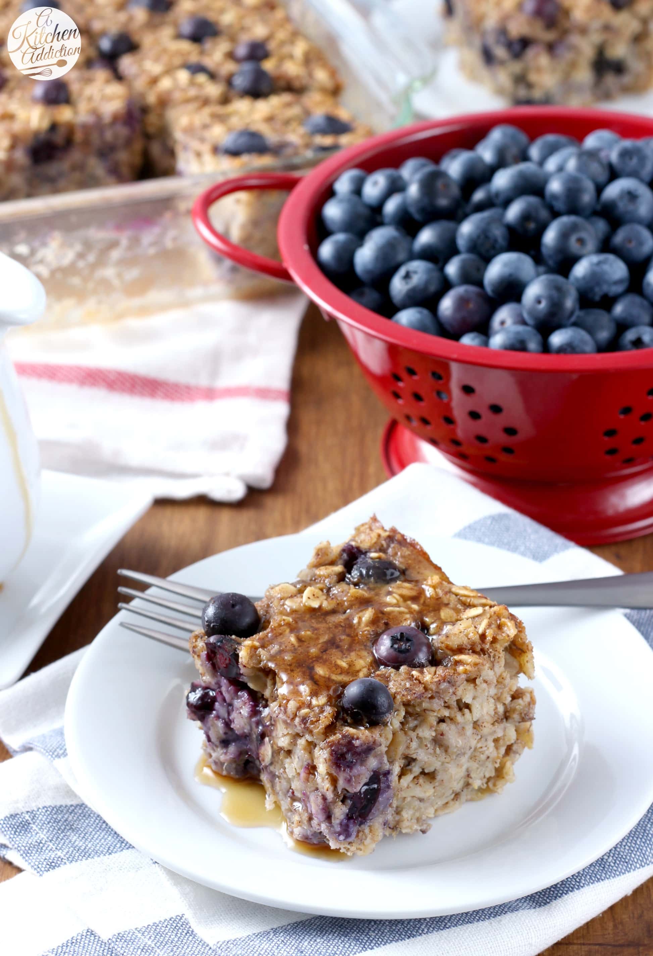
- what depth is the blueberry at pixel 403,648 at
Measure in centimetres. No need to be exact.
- About 44 centimetres from the camera.
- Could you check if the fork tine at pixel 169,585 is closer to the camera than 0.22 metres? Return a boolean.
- false
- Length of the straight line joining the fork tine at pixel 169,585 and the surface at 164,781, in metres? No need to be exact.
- It's about 0.07 metres.
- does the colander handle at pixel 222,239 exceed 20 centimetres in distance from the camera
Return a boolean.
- true
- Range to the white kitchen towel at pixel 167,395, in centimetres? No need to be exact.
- 69 centimetres or so.
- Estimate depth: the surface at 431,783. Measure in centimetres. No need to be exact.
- Close to 45 centimetres.
